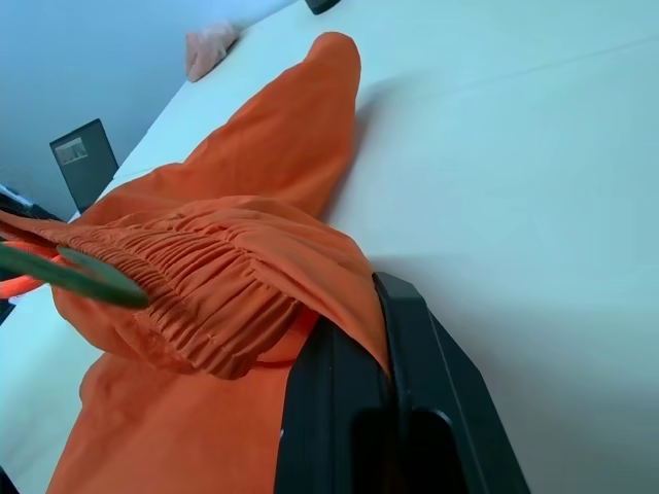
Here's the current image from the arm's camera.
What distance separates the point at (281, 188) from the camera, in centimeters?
27.5 cm

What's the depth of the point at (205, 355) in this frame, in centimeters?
7.5 cm

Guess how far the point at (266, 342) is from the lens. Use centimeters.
7.8 cm

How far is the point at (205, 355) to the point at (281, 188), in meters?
0.208 m

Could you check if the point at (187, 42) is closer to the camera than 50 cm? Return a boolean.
false

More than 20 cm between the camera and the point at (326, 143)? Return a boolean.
true

